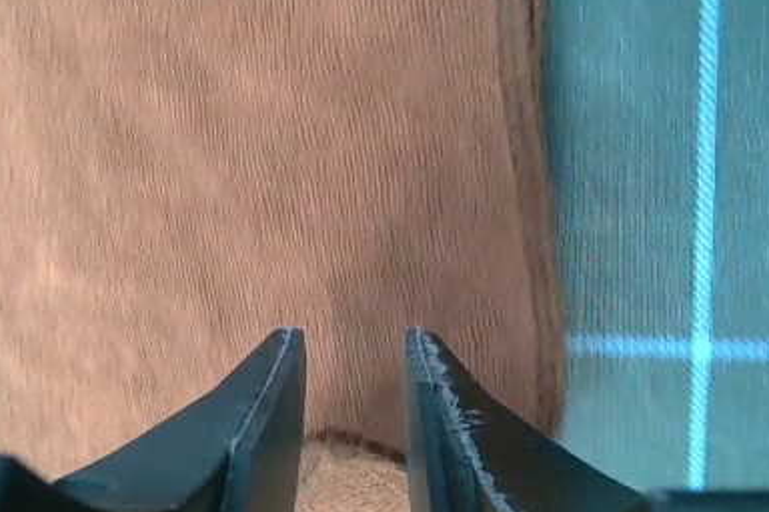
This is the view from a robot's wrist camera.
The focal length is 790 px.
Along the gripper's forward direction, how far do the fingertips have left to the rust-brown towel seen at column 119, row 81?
6.6 cm.
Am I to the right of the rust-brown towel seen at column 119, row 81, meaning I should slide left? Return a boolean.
True
